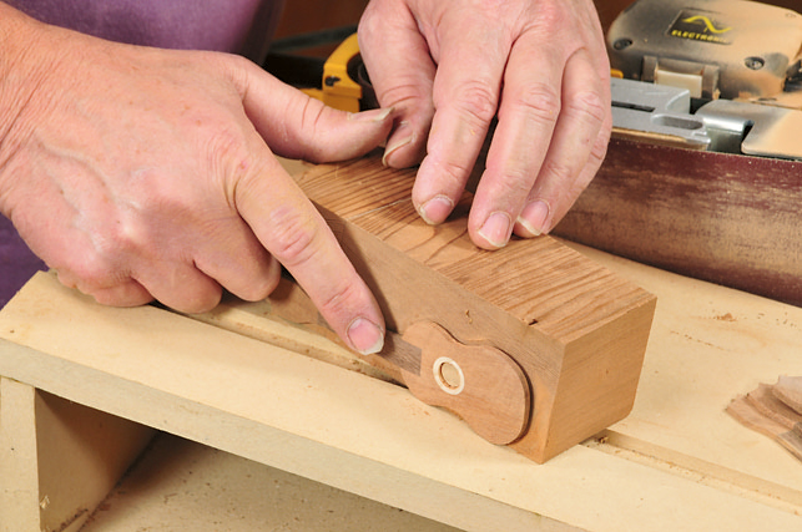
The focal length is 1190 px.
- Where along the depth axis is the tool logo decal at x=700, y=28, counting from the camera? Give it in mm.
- 621 millimetres
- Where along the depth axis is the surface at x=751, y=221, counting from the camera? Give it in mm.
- 511 millimetres
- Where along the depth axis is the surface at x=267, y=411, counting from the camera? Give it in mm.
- 436 millimetres
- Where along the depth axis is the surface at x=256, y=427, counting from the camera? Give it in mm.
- 432 millimetres
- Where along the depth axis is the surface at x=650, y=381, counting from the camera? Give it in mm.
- 462 millimetres
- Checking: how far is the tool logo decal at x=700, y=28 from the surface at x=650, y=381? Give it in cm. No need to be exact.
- 24 centimetres
